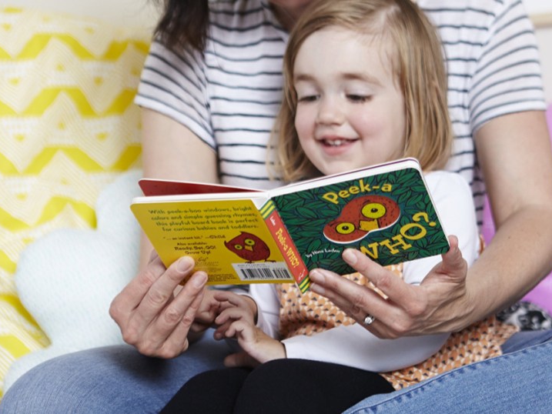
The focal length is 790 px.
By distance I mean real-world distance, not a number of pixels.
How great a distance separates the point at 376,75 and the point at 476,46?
0.25m

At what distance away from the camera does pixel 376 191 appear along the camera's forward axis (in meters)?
0.92

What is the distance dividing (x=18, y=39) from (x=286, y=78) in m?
0.59

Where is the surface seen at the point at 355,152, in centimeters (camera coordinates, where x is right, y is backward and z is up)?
(13, -128, 9)

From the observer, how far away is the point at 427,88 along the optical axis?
133cm

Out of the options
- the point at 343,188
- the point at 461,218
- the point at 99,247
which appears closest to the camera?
the point at 343,188

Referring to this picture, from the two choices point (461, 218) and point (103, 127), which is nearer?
point (461, 218)

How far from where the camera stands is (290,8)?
1.47m

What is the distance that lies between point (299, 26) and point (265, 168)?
275 mm

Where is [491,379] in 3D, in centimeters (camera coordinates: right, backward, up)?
(27, -97, -21)

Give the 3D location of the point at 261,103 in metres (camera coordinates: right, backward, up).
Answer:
(-0.03, -1.51, 0.20)

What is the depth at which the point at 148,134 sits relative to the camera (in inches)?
58.9

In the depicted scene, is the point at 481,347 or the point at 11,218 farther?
the point at 11,218

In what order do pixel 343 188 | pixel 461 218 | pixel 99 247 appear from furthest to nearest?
pixel 99 247 → pixel 461 218 → pixel 343 188

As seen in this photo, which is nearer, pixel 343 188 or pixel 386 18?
pixel 343 188

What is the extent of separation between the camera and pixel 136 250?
1.53m

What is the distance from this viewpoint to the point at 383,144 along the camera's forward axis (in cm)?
129

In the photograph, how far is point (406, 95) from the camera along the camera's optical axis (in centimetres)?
131

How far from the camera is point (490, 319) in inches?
49.5

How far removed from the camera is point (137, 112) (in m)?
1.72

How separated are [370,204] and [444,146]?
465 mm

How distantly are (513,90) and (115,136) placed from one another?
818mm

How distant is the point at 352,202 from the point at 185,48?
27.7 inches
